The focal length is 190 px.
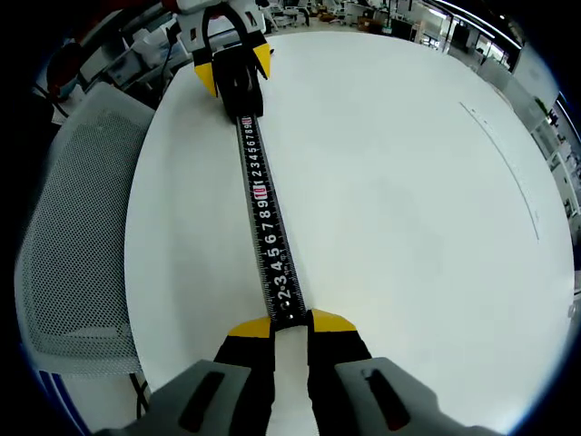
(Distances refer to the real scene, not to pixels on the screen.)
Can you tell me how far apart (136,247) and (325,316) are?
0.198 metres

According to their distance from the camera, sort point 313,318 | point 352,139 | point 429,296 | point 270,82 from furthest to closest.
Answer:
point 270,82
point 352,139
point 429,296
point 313,318

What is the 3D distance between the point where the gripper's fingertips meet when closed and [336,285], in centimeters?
3.3

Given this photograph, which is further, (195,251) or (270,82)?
(270,82)

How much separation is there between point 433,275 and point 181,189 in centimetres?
25.1

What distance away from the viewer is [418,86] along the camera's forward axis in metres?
0.219

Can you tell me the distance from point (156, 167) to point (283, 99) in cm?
18.5

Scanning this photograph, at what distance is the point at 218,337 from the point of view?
0.123 metres

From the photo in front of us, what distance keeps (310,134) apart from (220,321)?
190mm

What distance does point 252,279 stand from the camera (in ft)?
0.452

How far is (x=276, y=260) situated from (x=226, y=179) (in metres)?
0.095

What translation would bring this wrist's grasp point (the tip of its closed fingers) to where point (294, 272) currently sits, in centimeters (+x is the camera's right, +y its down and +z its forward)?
(-0.3, -3.0, 0.2)

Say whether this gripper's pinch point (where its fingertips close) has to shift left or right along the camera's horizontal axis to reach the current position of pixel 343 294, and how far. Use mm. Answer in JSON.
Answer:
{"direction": "right", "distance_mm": 32}

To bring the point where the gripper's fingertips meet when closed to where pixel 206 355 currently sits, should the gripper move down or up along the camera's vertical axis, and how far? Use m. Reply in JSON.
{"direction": "down", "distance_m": 0.044}

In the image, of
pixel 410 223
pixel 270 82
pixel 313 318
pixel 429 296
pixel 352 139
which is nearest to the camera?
pixel 313 318

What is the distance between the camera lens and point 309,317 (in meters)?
0.109

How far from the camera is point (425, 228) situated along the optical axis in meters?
0.139

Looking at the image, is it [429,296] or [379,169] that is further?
[379,169]

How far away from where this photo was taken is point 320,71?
0.235m

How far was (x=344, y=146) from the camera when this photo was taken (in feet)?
0.567

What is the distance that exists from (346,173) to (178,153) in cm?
19.6

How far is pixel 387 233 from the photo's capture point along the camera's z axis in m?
0.141

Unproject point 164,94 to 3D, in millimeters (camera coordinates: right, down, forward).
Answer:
(-286, -289, 281)

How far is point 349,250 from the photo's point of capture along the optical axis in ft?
0.457

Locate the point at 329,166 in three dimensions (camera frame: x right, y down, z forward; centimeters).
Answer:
(3.2, -5.2, 16.6)

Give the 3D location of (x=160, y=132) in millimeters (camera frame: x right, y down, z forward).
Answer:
(-208, -145, 221)

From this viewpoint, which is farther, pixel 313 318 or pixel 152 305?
pixel 152 305
